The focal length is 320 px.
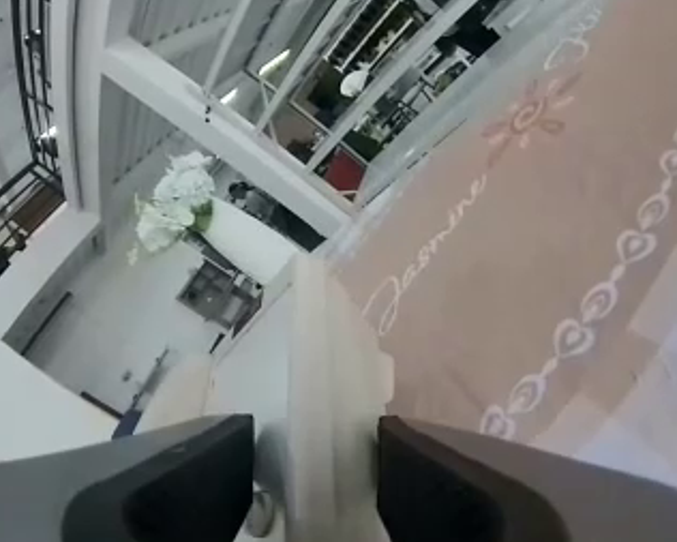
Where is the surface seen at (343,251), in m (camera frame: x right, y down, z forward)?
(0.008, -0.027, 0.456)

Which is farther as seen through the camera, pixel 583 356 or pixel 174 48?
pixel 174 48

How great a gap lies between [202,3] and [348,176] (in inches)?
99.05

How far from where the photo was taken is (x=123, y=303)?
14.132ft

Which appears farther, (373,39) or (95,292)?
(373,39)

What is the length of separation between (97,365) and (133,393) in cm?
66.1

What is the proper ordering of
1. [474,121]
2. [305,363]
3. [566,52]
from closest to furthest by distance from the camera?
[305,363] < [566,52] < [474,121]

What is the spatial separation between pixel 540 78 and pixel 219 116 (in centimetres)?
209.0

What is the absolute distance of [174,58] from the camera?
265.7 cm

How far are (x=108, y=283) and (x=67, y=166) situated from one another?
217.4cm

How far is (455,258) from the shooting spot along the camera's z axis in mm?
232

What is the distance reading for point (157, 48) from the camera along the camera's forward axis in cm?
241.1

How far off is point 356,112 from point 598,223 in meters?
1.874

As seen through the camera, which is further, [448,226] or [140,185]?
[140,185]

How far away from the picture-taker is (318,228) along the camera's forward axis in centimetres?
232.7

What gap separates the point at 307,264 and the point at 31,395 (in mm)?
2552

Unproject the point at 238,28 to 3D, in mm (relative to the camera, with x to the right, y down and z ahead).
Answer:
(-540, -1351, 1481)

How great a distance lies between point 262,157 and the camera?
2.007m

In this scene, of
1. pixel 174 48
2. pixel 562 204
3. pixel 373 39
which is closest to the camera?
pixel 562 204

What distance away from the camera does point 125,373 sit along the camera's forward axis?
4.012 m

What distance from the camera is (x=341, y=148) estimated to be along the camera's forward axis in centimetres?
246.4

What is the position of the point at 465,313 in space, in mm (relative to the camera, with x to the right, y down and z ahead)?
(78, 26, 191)

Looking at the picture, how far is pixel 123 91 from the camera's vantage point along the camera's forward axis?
2229 millimetres
